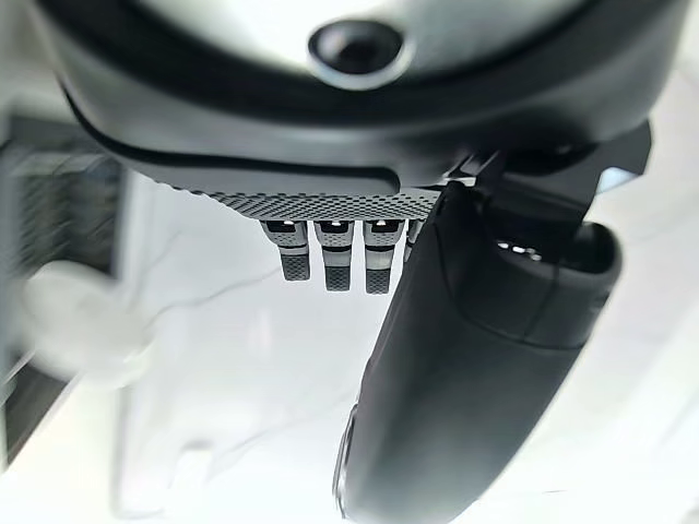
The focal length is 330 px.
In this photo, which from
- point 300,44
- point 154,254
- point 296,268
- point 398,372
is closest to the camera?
point 300,44

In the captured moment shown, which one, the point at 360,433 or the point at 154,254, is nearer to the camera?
the point at 360,433

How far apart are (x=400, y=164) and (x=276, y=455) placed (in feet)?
2.802

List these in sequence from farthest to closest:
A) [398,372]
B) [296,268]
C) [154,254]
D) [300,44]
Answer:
[154,254] → [296,268] → [398,372] → [300,44]

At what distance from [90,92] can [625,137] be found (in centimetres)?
8.5

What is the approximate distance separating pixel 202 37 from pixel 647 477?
3.991 feet

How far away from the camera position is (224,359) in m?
0.727

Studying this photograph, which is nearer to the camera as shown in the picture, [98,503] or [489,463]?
[489,463]

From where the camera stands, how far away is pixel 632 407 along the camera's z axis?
798 mm

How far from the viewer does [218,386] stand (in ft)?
2.441

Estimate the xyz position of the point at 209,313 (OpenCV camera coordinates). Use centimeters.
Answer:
(-33.3, 8.2, 70.5)

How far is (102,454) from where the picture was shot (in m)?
0.662

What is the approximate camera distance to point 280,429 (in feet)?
2.456

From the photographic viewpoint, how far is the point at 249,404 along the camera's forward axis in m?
0.745

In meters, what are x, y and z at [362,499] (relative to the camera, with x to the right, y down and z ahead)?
(-0.001, 0.059, 0.087)

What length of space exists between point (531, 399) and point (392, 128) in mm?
56

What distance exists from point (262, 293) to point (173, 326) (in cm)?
21.6

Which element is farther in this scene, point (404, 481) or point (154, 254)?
point (154, 254)

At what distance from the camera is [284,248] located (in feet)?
0.506

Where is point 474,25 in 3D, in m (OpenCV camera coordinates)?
(0.014, -0.033, 0.044)

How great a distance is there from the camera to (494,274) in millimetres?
54

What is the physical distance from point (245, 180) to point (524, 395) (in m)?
0.070

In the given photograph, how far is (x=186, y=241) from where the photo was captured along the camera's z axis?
2.162 feet
